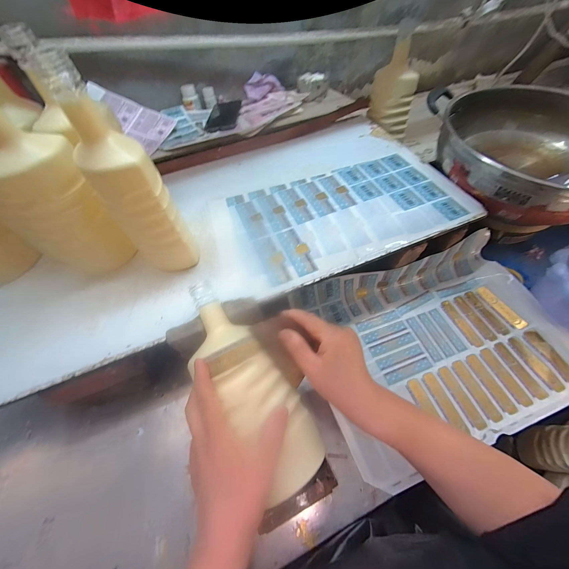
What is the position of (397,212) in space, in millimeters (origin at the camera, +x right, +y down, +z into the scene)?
(194, -123, 436)

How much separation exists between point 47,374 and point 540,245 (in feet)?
2.881

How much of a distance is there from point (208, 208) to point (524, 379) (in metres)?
0.612

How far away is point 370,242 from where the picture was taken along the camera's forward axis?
40.3 centimetres

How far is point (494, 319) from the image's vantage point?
463 millimetres

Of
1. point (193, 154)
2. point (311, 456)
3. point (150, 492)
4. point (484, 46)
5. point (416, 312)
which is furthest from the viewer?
point (484, 46)

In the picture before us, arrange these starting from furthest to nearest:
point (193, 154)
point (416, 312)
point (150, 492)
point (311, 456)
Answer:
point (193, 154)
point (416, 312)
point (150, 492)
point (311, 456)

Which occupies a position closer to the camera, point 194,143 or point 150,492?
point 150,492

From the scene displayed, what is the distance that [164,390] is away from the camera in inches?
16.60

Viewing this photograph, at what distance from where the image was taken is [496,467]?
0.262 m

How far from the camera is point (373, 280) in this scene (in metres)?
0.475

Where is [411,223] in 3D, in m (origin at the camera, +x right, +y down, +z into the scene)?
(0.208, -0.100, 0.420)

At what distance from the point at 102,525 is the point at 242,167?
614 mm

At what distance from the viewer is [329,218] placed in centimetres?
44.1

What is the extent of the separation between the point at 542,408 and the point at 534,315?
150 mm

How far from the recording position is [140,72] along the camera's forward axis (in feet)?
2.010

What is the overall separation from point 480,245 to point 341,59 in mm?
660

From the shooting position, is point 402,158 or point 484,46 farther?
point 484,46

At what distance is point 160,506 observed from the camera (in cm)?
34.4

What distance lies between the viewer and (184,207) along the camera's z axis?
1.577ft

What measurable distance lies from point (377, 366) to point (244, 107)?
0.696 meters

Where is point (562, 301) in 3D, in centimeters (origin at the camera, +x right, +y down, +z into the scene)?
(43.0, 2.7, 39.5)
